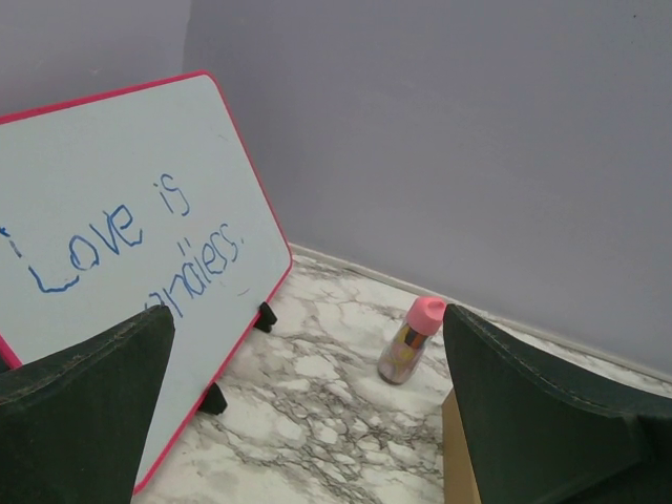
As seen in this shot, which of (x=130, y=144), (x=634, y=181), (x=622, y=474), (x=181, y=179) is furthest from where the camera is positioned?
(x=634, y=181)

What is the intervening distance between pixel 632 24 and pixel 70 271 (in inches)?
28.17

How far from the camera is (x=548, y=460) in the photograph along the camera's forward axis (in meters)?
0.080

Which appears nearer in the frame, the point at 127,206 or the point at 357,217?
the point at 127,206

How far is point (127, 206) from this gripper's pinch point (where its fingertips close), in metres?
0.332

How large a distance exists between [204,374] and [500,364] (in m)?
0.414

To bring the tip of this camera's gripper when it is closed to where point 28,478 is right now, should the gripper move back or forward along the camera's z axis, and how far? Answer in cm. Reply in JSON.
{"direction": "back", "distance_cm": 7.4}

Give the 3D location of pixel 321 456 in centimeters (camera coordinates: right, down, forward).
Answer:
(-1.5, 21.4, 47.2)

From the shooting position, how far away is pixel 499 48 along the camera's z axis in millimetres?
629

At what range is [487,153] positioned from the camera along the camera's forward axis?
70.7 centimetres

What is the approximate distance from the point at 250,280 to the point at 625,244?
0.621m

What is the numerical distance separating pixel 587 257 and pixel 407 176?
344 mm

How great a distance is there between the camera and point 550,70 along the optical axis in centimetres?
63.7

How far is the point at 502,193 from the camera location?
0.737 m

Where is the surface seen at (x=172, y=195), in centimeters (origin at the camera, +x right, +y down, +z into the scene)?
(-17.3, -5.9, 47.8)

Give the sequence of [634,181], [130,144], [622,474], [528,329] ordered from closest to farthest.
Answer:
1. [622,474]
2. [130,144]
3. [634,181]
4. [528,329]

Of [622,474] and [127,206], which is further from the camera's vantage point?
[127,206]

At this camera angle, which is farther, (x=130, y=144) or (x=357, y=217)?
(x=357, y=217)

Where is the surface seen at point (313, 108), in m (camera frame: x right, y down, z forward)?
(-0.035, -0.219, 0.699)

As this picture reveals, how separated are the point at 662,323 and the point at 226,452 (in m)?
0.812

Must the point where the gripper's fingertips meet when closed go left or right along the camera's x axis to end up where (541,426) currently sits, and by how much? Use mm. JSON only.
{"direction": "right", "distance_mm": 47}

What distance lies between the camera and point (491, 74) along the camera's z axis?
2.123ft

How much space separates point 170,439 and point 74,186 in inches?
9.29

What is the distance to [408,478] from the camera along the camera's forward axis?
48.5cm

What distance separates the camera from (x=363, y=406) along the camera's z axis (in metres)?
0.547

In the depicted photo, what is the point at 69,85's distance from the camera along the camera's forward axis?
0.421m

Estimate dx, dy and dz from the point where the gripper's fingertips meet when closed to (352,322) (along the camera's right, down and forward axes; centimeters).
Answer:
(3.3, 8.5, 52.8)
